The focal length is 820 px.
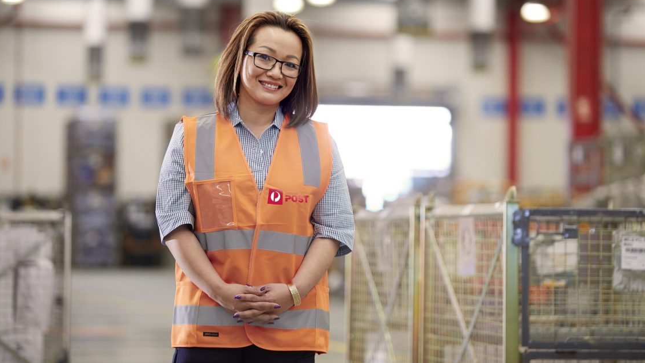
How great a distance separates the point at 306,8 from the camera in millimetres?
21059

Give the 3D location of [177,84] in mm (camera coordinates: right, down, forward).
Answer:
(-3624, -2416, 20522)

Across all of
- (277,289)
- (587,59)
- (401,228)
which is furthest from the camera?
(587,59)

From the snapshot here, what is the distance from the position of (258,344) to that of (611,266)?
1.78m

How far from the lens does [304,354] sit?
241cm

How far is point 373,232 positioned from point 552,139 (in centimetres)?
1738

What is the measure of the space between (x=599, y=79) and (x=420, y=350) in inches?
456

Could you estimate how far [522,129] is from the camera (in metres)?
21.3

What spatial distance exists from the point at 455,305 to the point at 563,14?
18.5 metres

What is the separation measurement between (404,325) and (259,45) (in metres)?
2.44

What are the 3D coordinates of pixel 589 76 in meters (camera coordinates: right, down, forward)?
(4.70, -1.86, 14.45)

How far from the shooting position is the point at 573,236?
11.0 ft

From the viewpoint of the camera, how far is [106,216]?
1981 cm

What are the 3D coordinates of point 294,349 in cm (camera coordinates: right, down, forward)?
(-8, 48, 237)

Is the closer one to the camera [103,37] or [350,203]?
[350,203]

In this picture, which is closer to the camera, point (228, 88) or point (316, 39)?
point (228, 88)

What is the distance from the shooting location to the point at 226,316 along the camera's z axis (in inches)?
92.6

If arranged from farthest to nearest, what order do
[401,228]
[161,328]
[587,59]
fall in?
[587,59] > [161,328] > [401,228]

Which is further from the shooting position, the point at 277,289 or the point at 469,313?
the point at 469,313

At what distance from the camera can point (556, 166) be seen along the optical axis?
70.2 ft

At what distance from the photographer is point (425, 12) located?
40.2 feet

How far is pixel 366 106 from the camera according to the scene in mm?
20886

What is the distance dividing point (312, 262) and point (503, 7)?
66.7ft
